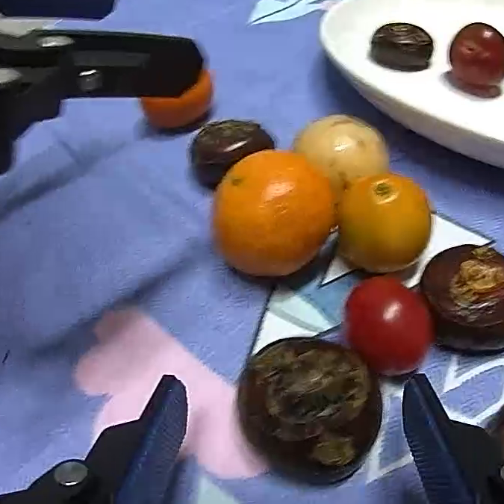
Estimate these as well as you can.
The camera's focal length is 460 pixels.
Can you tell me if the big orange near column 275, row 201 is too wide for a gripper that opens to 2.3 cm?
yes
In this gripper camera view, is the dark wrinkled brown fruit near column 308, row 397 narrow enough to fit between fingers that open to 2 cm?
no
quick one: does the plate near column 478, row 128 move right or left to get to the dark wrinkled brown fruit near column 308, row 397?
left
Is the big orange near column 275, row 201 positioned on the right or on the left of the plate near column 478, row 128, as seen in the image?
left
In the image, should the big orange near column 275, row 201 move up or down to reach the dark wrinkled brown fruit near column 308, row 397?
down
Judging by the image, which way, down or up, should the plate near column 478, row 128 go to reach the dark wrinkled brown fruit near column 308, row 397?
down
